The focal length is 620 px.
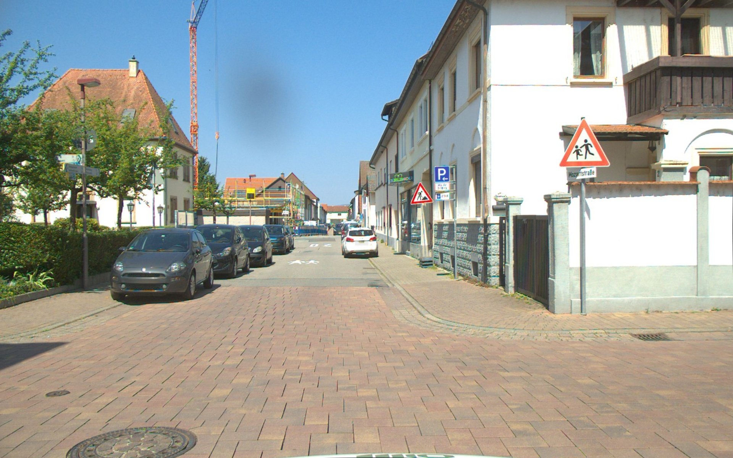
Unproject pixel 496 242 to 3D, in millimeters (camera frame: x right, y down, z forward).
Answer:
(2871, 376, 14217)

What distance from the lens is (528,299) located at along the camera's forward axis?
38.7ft

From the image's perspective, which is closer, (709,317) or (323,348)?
(323,348)

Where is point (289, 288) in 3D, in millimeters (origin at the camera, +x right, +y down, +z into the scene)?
(-2145, 1561, 16031)

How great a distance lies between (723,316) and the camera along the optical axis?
31.4 ft

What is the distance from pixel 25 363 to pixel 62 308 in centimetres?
502

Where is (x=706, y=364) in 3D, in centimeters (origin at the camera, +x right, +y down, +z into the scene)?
(355, 141, 654)

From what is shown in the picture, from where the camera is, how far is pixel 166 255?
1320 centimetres

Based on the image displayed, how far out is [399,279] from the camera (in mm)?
18310

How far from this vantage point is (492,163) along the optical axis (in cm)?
1419

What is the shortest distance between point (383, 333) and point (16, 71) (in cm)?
928

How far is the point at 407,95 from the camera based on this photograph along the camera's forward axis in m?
28.1

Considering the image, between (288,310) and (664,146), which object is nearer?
(288,310)

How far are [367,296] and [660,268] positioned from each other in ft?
20.8

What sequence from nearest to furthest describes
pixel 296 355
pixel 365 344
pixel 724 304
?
pixel 296 355
pixel 365 344
pixel 724 304

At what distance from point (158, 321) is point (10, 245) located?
473 cm

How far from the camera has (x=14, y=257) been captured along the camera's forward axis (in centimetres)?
1297

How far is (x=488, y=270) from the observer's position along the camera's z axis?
14523mm

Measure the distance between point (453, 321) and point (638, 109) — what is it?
7378 mm

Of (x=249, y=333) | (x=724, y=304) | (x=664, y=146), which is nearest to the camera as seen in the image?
(x=249, y=333)

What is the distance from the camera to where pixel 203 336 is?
8.89m

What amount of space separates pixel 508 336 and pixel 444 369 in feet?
8.55

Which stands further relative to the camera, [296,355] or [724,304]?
[724,304]
